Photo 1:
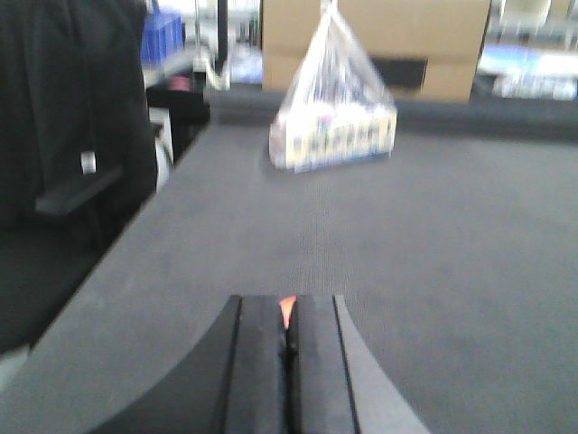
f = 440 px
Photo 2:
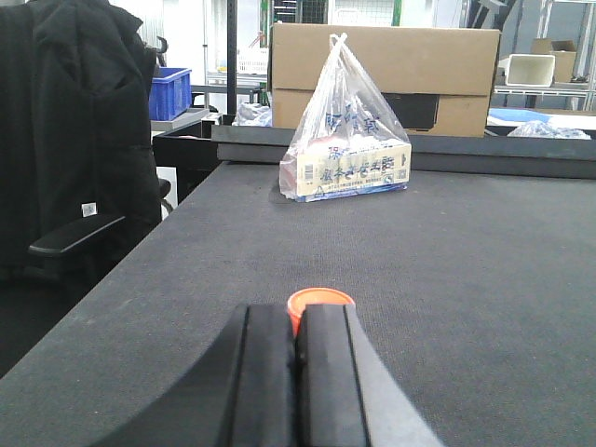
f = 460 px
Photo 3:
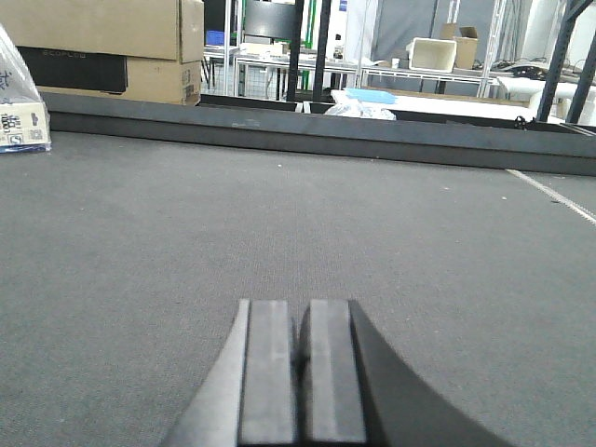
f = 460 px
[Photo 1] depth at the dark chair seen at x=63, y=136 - 95.3 cm
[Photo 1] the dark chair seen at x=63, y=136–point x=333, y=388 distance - 100.7 cm
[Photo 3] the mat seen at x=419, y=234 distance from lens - 60.9 cm
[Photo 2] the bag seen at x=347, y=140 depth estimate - 75.6 cm
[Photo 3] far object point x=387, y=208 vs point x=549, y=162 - point x=549, y=162
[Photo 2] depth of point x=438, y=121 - 95.3 cm
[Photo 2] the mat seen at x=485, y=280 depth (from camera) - 49.1 cm
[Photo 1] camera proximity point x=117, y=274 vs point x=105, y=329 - point x=105, y=329
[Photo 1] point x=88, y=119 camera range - 97.8 cm
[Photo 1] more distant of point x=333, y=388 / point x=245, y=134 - point x=245, y=134
